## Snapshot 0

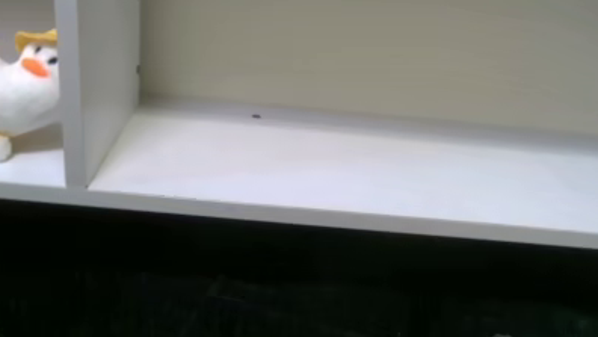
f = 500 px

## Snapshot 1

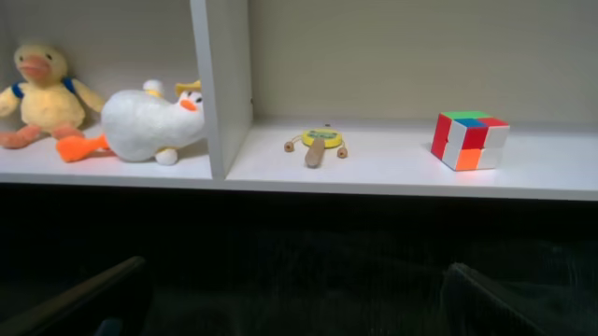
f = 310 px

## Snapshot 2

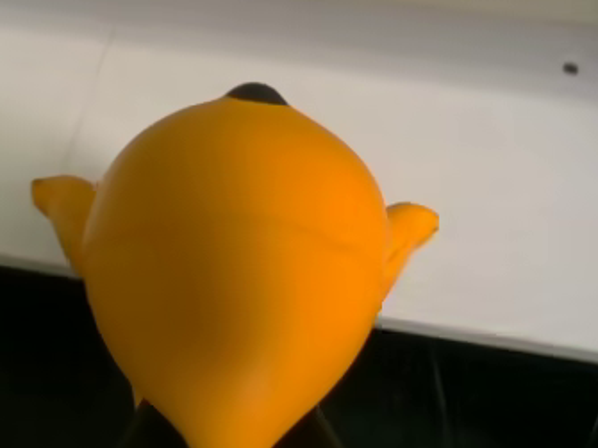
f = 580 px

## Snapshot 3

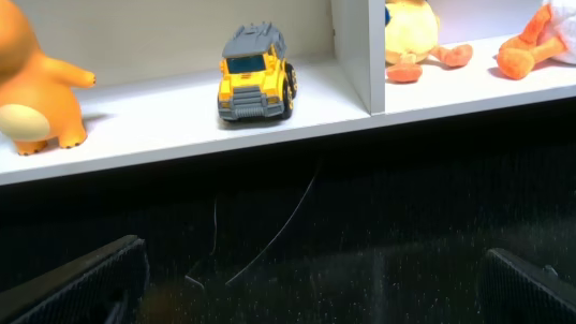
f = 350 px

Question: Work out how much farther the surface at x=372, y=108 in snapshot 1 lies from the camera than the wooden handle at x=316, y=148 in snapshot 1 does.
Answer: 11.6 cm

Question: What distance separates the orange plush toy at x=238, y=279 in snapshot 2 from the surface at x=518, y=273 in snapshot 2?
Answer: 22.2 cm

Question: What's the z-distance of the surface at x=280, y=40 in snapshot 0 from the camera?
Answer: 46.2 cm

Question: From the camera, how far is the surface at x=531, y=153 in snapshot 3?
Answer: 36.8 cm

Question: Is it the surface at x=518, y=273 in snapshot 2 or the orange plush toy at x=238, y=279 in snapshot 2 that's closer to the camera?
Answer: the orange plush toy at x=238, y=279 in snapshot 2

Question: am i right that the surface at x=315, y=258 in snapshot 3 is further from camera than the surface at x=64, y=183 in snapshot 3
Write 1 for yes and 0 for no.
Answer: 0

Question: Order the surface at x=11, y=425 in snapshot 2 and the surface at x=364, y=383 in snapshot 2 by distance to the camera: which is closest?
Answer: the surface at x=11, y=425 in snapshot 2

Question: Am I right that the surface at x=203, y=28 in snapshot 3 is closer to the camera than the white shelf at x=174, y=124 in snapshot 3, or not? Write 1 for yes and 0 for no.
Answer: 0

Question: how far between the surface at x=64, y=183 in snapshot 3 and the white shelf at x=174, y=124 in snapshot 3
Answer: 22.6 cm

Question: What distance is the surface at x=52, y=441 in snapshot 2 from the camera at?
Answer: 28.8 cm

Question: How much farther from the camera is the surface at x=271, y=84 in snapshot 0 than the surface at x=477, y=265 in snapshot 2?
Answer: 21.0 cm

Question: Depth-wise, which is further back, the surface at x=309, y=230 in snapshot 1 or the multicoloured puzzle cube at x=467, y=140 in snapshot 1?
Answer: the surface at x=309, y=230 in snapshot 1

